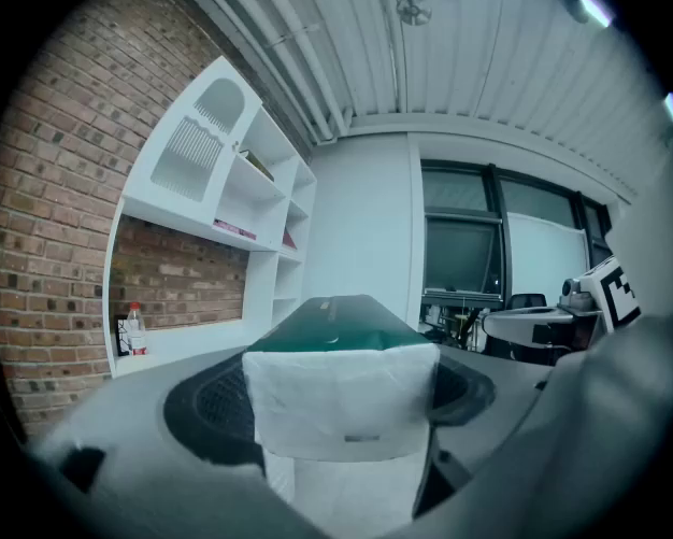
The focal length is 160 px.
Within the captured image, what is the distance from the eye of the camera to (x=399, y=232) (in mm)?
1253

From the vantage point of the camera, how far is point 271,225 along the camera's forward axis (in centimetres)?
88.5

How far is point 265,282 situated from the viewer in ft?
2.842

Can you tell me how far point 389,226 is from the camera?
4.215 feet

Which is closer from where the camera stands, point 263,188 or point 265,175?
point 265,175

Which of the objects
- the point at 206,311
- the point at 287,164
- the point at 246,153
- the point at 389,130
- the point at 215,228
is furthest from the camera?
the point at 389,130

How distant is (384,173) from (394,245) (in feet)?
2.340

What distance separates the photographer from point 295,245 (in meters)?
1.145

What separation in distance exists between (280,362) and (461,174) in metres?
2.319

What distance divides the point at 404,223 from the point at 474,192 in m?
1.109

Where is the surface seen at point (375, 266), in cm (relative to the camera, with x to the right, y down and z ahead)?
(31.7, -2.6, 128.8)

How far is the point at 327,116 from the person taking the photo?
1325mm

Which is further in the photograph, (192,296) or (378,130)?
(378,130)

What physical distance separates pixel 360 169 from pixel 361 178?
0.110 meters

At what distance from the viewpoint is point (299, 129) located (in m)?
1.338

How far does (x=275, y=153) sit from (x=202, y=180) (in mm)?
650

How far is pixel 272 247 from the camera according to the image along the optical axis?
2.676ft

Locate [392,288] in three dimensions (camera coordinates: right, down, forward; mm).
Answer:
(442, 153, 1227)

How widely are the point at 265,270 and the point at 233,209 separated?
0.395 meters

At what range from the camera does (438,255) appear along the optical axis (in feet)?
5.004

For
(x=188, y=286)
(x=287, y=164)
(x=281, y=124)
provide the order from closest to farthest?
(x=188, y=286), (x=287, y=164), (x=281, y=124)

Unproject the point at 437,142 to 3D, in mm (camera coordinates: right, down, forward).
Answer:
(1037, -1315, 1251)

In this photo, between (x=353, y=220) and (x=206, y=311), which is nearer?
(x=206, y=311)
